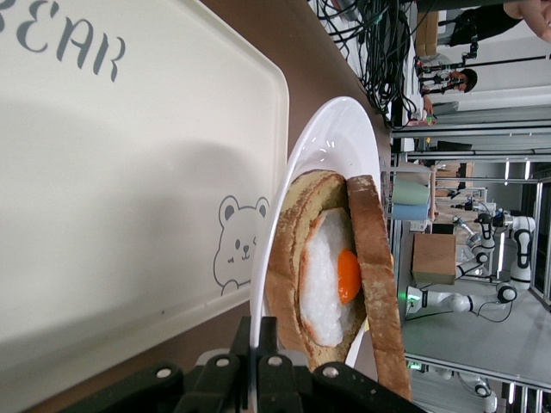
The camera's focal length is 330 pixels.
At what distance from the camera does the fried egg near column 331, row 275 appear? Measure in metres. 0.200
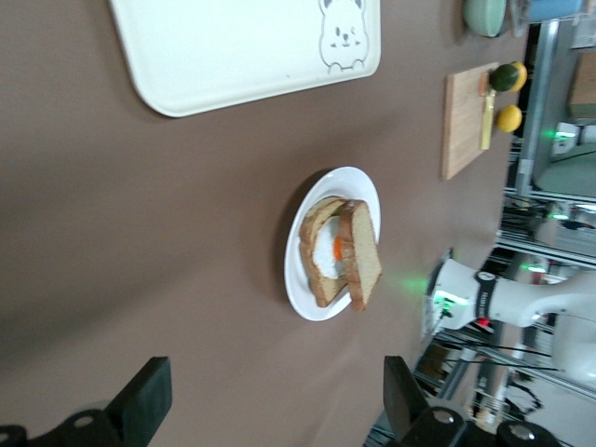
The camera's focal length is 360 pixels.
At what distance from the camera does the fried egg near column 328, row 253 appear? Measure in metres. 0.495
